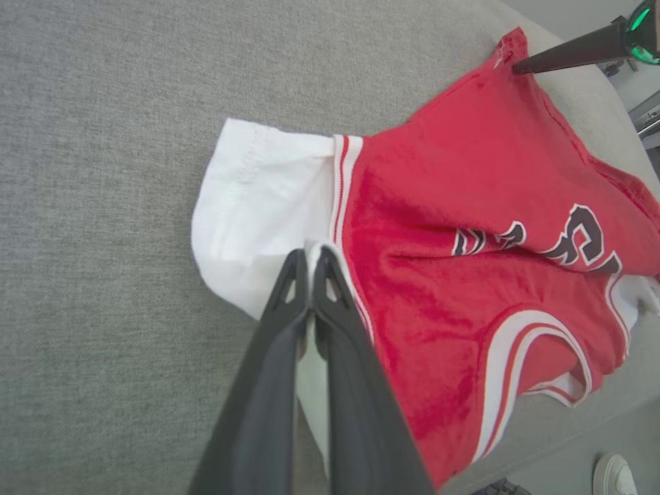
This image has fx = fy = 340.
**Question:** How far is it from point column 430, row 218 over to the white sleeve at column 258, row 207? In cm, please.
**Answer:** 9.4cm

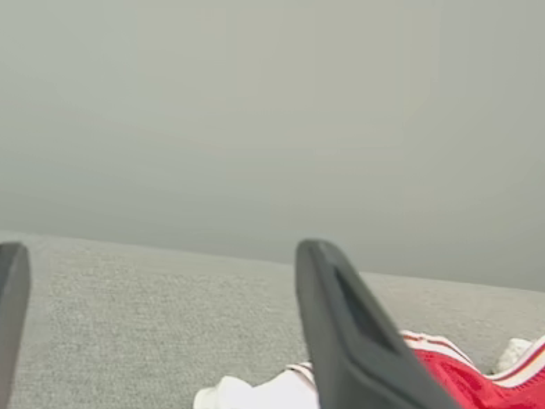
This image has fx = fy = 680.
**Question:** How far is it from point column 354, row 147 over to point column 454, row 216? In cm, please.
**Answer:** 16.6cm

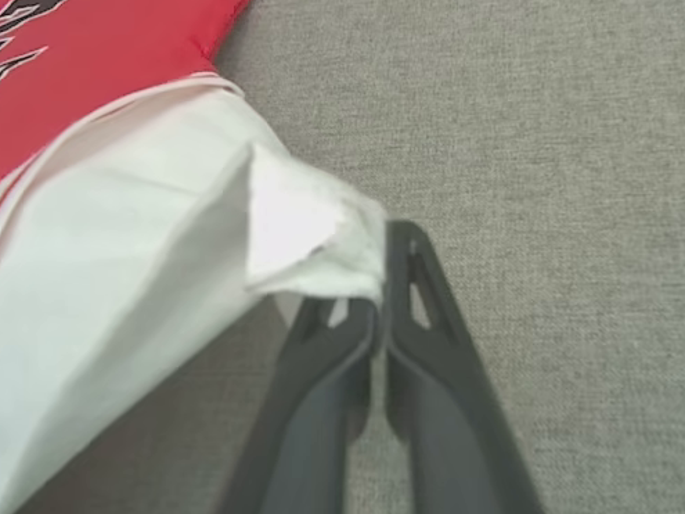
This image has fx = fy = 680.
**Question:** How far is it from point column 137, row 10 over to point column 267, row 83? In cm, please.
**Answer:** 7.5cm

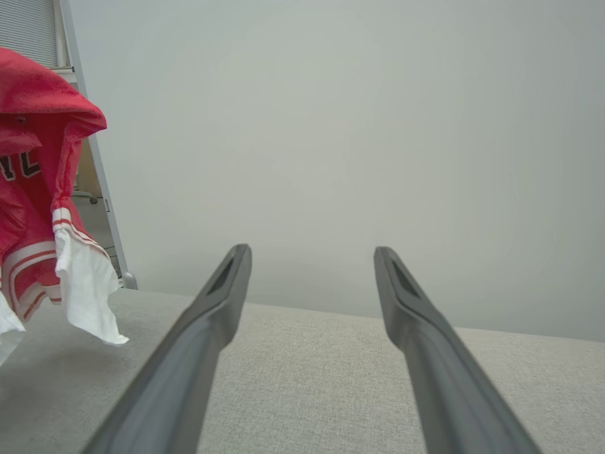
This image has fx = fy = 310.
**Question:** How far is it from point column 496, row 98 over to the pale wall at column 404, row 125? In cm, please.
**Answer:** 14.2cm

